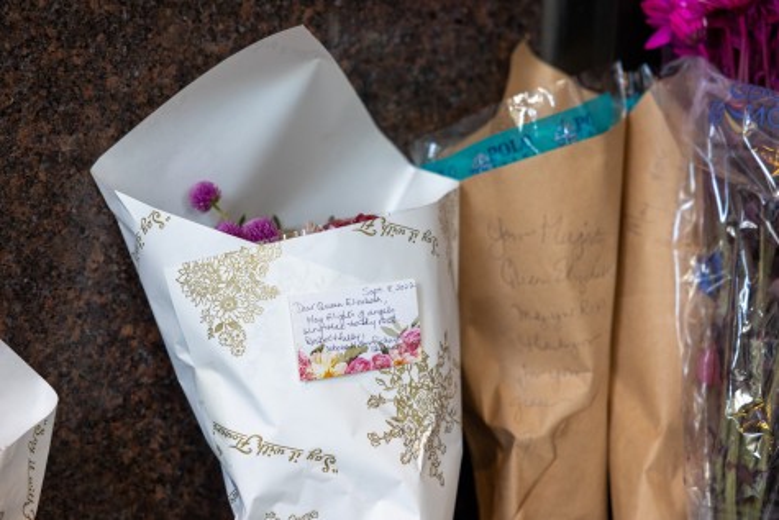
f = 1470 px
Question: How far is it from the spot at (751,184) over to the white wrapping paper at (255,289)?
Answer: around 15.2 inches

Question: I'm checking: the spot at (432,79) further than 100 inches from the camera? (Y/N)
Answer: N

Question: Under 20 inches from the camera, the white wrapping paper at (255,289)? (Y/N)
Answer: N

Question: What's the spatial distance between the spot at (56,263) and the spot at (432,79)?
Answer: around 14.2 inches

